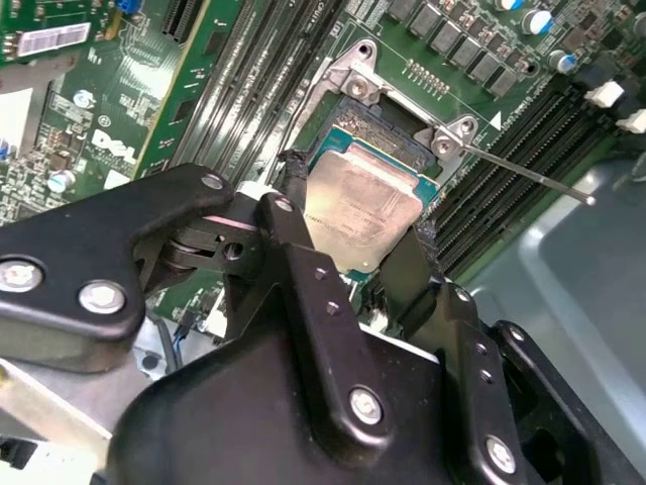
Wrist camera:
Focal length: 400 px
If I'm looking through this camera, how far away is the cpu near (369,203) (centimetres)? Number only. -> 14.2
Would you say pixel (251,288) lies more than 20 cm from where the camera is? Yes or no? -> no
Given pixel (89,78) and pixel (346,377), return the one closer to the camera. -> pixel (346,377)
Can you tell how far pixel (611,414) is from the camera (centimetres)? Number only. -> 13.3
